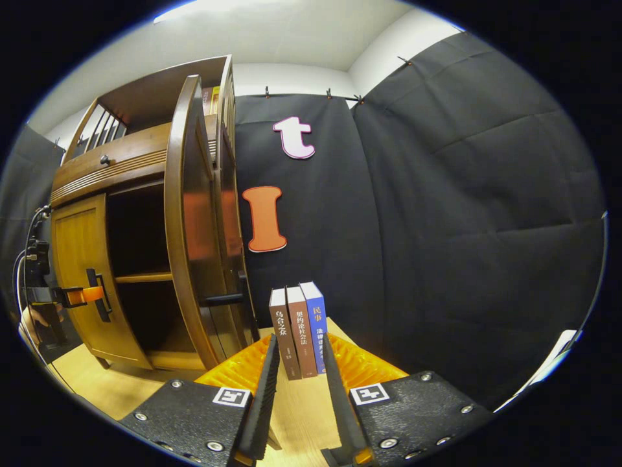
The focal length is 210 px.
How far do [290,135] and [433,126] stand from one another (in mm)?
708

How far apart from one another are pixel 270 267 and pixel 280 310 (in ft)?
1.664

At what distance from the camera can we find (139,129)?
26.39 inches

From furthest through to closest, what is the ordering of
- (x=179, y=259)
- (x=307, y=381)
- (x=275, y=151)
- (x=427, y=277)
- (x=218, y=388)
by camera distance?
1. (x=275, y=151)
2. (x=427, y=277)
3. (x=307, y=381)
4. (x=179, y=259)
5. (x=218, y=388)

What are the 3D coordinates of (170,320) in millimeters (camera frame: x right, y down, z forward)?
(-558, 400, 627)

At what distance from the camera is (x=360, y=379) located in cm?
7.5

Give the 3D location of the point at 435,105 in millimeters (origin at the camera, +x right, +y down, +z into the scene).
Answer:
(536, -605, 591)

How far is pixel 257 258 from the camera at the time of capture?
0.917 m

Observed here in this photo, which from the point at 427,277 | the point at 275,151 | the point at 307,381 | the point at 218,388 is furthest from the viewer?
the point at 275,151

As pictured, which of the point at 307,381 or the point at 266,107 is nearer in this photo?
the point at 307,381

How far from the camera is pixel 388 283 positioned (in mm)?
974

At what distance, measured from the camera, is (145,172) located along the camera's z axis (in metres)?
0.312

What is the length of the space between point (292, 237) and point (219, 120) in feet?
2.181

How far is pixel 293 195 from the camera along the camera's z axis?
966mm

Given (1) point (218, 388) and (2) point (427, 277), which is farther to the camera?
(2) point (427, 277)

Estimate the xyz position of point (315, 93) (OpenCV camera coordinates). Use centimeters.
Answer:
(5.7, -109.4, 112.5)

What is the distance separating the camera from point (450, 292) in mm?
639

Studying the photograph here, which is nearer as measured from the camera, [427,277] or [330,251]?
[427,277]

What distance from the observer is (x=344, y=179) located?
3.326ft

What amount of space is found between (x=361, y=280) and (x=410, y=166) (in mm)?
654

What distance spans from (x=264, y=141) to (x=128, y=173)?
0.777 meters

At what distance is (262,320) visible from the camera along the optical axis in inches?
35.58

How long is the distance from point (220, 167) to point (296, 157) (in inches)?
25.83
